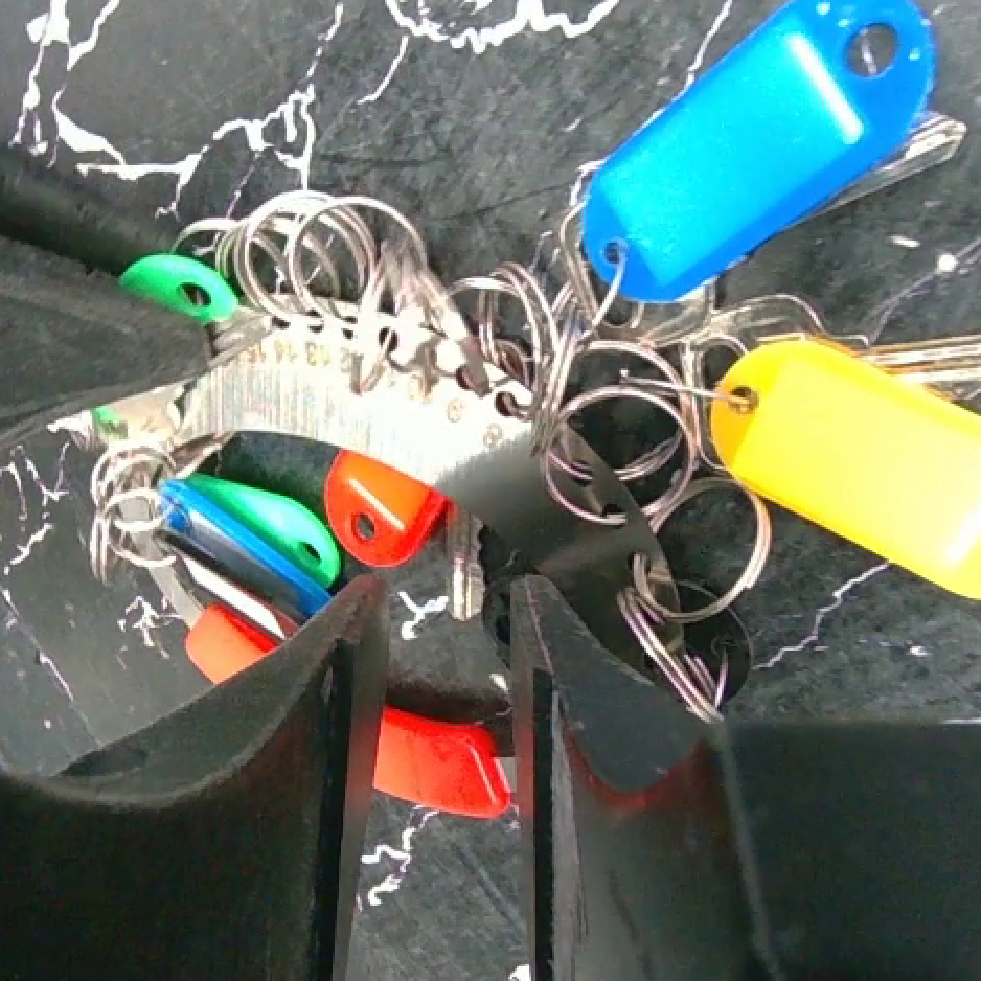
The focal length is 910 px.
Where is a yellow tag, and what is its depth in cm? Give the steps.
Position in the image: (852, 446)
Opposite edges: (868, 548), (941, 398)
Size in pixels = sqrt((941 - 868)^2 + (548 - 398)^2) = 167 px
Physical size ≈ 2.1 cm
Distance = focal length * physical size / size in pixels = 910 * 2.1 / 167 = 11.4 cm
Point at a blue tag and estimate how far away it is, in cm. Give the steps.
Position in the image: (783, 122)
Opposite edges: (704, 76), (816, 208)
Size in pixels = sqrt((816 - 704)^2 + (208 - 76)^2) = 173 px
Physical size ≈ 2.1 cm
Distance = focal length * physical size / size in pixels = 910 * 2.1 / 173 = 11.0 cm
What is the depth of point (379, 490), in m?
0.16
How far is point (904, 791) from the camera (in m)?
0.03
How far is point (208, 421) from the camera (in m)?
0.18
